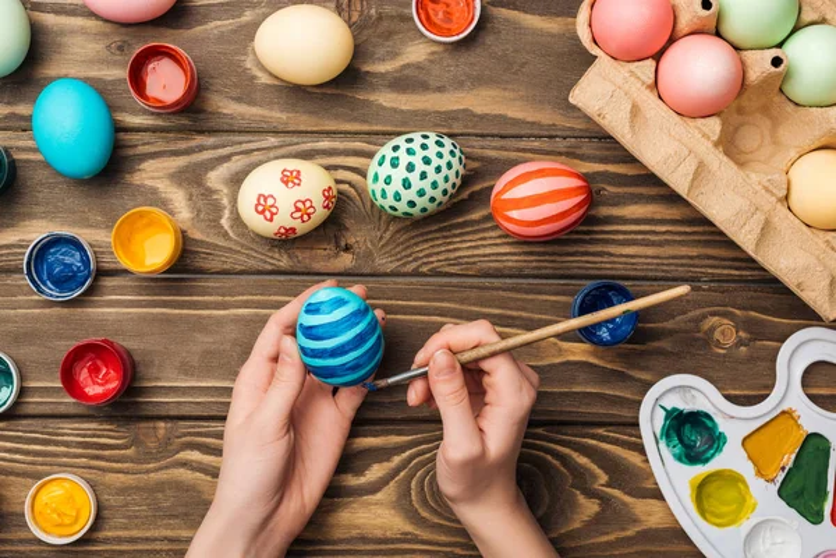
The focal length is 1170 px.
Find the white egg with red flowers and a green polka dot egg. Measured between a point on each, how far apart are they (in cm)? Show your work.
White egg with red flowers: at (286, 198), depth: about 65.7 cm
Green polka dot egg: at (415, 175), depth: about 65.4 cm
Offset across the image: about 7.4 cm
Depth offset = 65.7 - 65.4 = 0.3 cm
Straight-line distance = sqrt(offset across the image^2 + depth offset^2) = sqrt(7.4^2 + 0.3^2) = 7.4 cm
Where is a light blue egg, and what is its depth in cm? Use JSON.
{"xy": [73, 129], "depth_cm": 66.5}
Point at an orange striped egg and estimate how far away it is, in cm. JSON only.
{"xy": [541, 201], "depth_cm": 65.6}
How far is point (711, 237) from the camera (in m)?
0.704
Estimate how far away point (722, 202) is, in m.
0.668
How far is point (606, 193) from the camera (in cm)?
70.3
